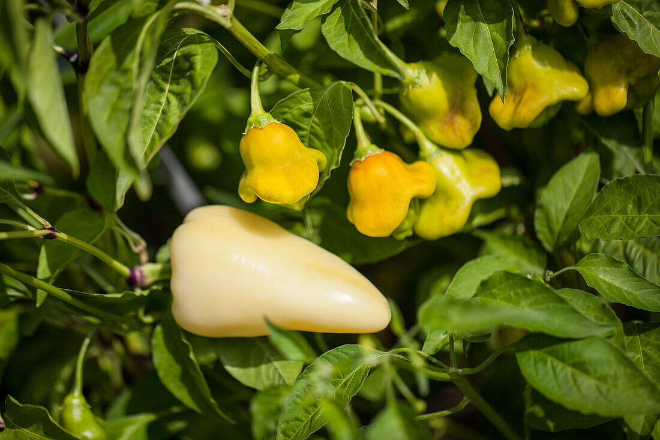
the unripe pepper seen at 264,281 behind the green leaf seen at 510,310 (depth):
57 mm
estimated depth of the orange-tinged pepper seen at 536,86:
323 mm
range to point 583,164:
348 mm
